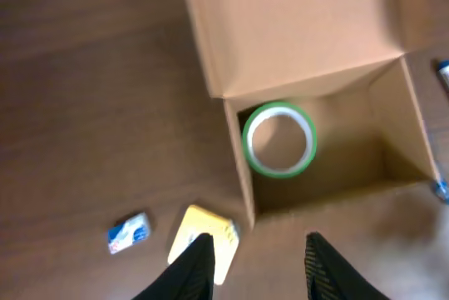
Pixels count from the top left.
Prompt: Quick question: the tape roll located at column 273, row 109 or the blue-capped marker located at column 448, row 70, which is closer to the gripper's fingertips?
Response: the tape roll

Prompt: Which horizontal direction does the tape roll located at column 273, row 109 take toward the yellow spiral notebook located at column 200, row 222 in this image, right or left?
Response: left

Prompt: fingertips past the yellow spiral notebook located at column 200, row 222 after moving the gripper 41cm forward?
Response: yes

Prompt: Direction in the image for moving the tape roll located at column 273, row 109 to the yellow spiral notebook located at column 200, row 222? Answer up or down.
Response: down

